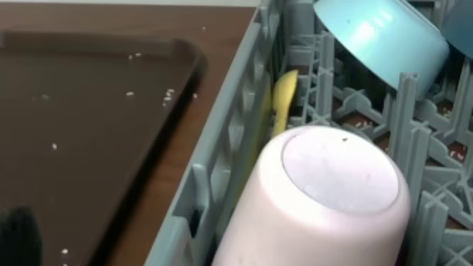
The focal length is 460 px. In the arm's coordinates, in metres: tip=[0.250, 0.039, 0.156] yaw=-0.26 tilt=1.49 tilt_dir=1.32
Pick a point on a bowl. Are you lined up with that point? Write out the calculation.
Bowl: pixel (391, 37)
Going straight down, the gripper lands: below the picture
Error right in the picture ≈ 0.091 m
Error up in the picture ≈ 0.236 m
Picture right, in the arm's axes = (cos(yaw), sin(yaw)) = (cos(-0.26), sin(-0.26)) = (0.966, -0.257)
Picture up, in the arm's axes = (-sin(yaw), cos(yaw)) = (0.257, 0.966)
Move = error right · picture right + error up · picture up = 0.091 · (0.966, -0.257) + 0.236 · (0.257, 0.966) = (0.149, 0.205) m
Goal = tip + move = (0.250, 0.039) + (0.149, 0.205) = (0.399, 0.244) m
Length of the move = √(0.149² + 0.205²) = 0.253 m
Lined up (within 0.02 m)? 0.253 ≥ 0.02, so no
